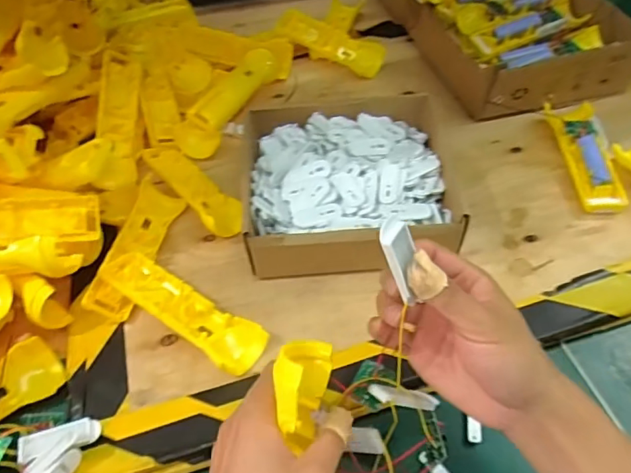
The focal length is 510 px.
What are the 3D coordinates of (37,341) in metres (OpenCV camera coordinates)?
(-0.247, 0.093, 0.448)

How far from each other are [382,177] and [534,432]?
0.925 ft

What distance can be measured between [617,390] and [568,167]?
0.250 meters

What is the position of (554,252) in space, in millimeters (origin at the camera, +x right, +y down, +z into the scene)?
(237, 16, 501)

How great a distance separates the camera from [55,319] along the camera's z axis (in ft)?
1.522

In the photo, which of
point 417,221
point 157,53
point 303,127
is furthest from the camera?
point 157,53

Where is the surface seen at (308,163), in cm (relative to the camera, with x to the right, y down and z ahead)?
(-0.7, -7.6, 52.5)

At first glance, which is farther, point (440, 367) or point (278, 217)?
point (278, 217)

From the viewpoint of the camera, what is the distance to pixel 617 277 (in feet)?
1.552

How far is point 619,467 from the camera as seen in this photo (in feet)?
0.948

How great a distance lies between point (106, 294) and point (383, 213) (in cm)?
27.3

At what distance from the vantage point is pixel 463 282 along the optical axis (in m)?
0.324

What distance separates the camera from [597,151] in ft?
1.787

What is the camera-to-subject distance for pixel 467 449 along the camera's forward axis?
1.309ft

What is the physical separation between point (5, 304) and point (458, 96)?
1.844 feet

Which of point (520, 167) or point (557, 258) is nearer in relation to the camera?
point (557, 258)

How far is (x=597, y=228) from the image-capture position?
1.700 ft

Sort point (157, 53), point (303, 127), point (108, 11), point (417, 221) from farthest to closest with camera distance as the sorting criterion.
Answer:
point (108, 11)
point (157, 53)
point (303, 127)
point (417, 221)

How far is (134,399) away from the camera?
42.5 cm

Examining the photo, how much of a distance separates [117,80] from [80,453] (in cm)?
42.0

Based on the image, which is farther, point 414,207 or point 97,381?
point 414,207

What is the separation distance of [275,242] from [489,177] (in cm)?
26.9

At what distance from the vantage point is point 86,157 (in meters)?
0.455
